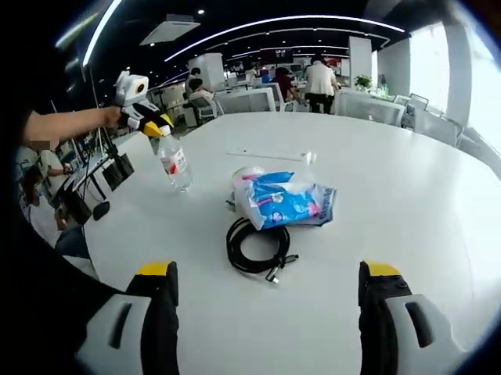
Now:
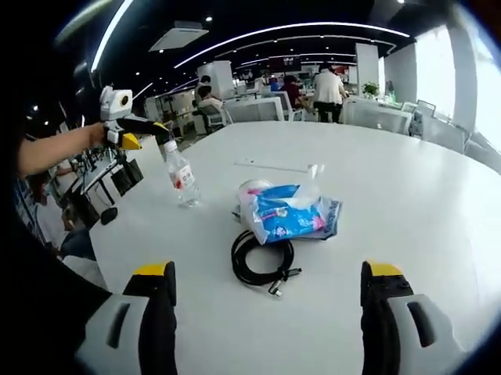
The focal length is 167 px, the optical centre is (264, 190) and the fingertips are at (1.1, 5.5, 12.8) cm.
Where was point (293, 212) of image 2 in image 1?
[288, 198]
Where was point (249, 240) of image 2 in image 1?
[244, 227]
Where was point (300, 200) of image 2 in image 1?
[296, 185]
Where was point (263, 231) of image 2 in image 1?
[259, 216]
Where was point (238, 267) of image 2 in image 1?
[233, 255]
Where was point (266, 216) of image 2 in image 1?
[261, 201]
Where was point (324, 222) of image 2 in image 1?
[319, 208]
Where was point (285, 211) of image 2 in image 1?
[280, 196]
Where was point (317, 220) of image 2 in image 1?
[312, 206]
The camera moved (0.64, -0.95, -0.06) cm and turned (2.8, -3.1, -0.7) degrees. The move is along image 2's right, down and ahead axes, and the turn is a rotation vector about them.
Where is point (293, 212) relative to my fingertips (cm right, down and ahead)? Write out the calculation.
Match in image 1: (288, 198)
Lens distortion: small
Without the rotation = (288, 198) rotated by (-2.8, 3.1, 0.7) degrees = (297, 207)
Parallax in y = 207 - 212 = -5 px, too small to triangulate
Depth by eye ≈ 26.4 cm
Right of the camera = (x - centre x) · depth / focal length = (293 - 264) · 26.4 / 167 = 4.6 cm
Down from the camera = (y - centre y) · depth / focal length = (212 - 190) · 26.4 / 167 = 3.5 cm
Offset = (right, down, depth) - fingertips = (4.6, 3.5, 26.4) - (1.1, 5.5, 12.8) = (3.5, -2.0, 13.6) cm
Between the fingers? no
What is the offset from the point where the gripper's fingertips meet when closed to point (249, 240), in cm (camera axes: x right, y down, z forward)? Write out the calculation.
Match in image 1: (244, 227)
Lens distortion: small
Without the rotation = (244, 227) rotated by (-2.8, 3.1, 0.7) degrees = (252, 235)
Parallax in y = 235 - 240 = -5 px, too small to triangulate
Depth by eye ≈ 30.1 cm
Right of the camera ≈ -2.8 cm
Down from the camera ≈ 9.3 cm
Offset = (right, down, depth) - fingertips = (-2.8, 9.3, 30.1) - (1.1, 5.5, 12.8) = (-3.9, 3.8, 17.3) cm
Between the fingers? no
